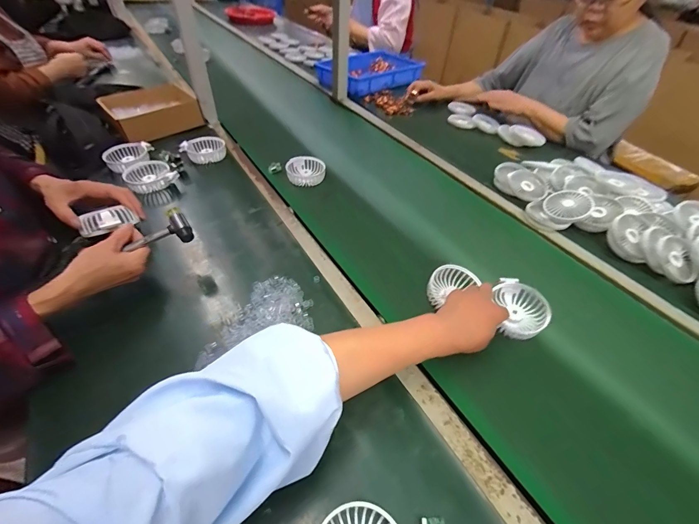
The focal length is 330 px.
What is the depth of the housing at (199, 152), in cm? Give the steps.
Edge pixels: (178, 150), (225, 142)
Actual size ≈ 11.5 cm
Apparent size = √((225 − 178)² + (150 − 142)²) = 48 px
Distance = focal length × actual size ÷ apparent size = 330 × 11.5 ÷ 48 = 79.1 cm
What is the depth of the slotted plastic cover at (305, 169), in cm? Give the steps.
Edge pixels: (285, 169), (326, 169)
Actual size ≈ 9.7 cm
Apparent size = 326 − 285 = 41 px
Distance = focal length × actual size ÷ apparent size = 330 × 9.7 ÷ 41 = 78.1 cm
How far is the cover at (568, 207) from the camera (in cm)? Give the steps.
Edge pixels: (542, 205), (594, 205)
Actual size ≈ 11.0 cm
Apparent size = 594 − 542 = 52 px
Distance = focal length × actual size ÷ apparent size = 330 × 11.0 ÷ 52 = 69.8 cm
